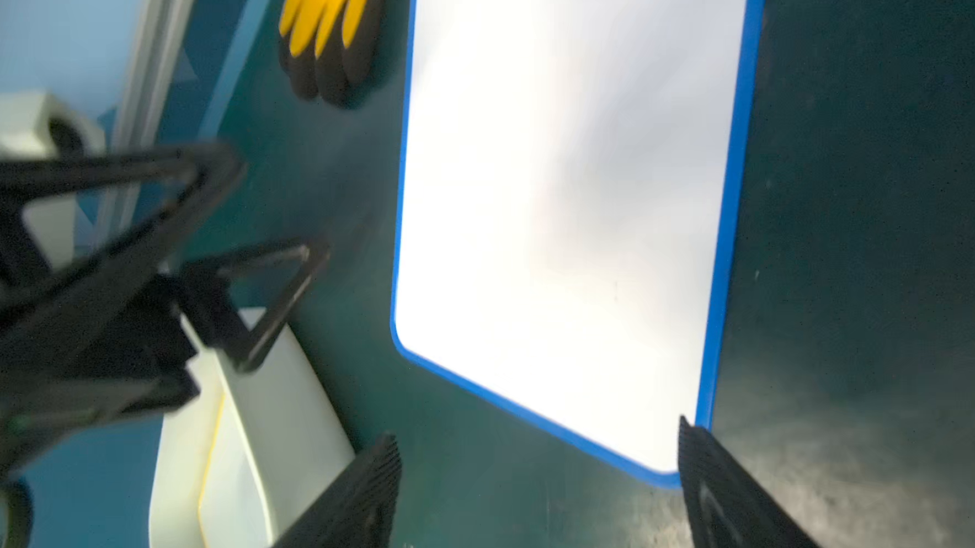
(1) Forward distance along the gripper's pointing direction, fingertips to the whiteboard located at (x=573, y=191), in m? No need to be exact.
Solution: 0.12 m
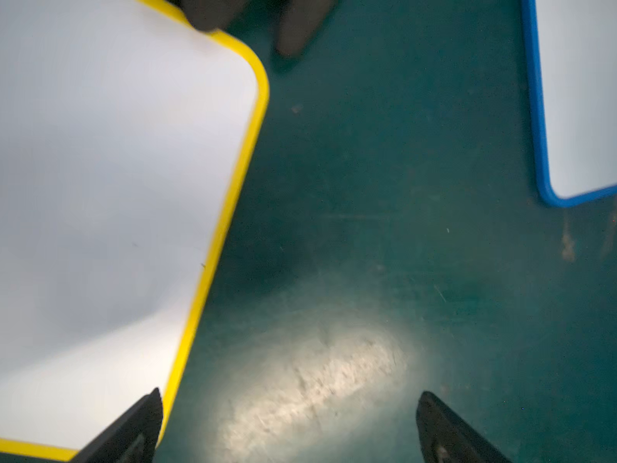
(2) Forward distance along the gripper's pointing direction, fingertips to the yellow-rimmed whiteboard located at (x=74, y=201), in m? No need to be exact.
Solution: 0.06 m
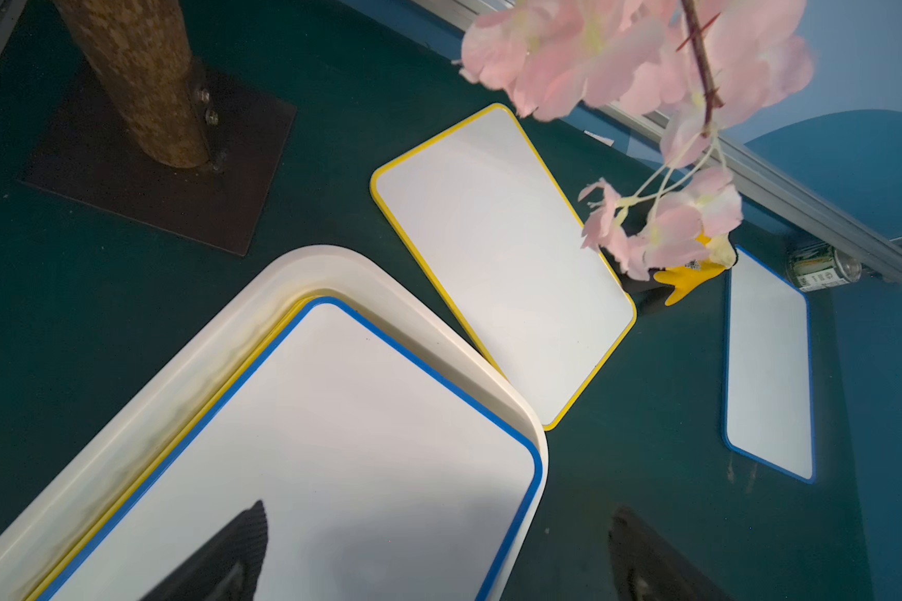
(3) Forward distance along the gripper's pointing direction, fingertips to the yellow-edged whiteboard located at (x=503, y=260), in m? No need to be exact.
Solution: 0.29 m
